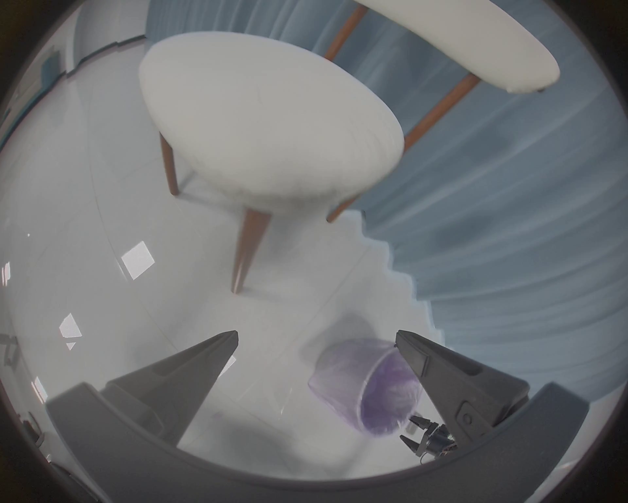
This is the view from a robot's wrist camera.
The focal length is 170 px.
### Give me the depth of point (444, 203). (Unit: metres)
0.433

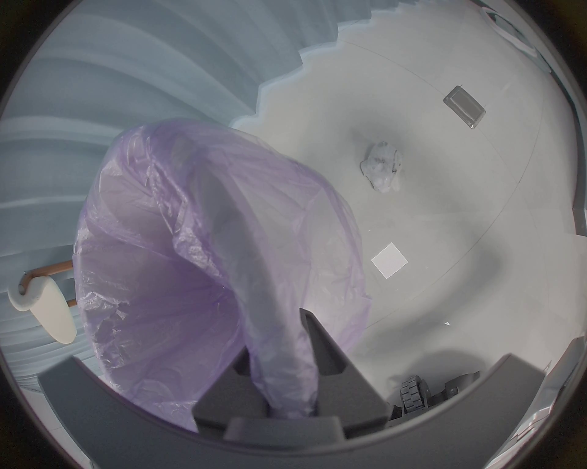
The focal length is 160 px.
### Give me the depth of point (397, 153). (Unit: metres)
0.256

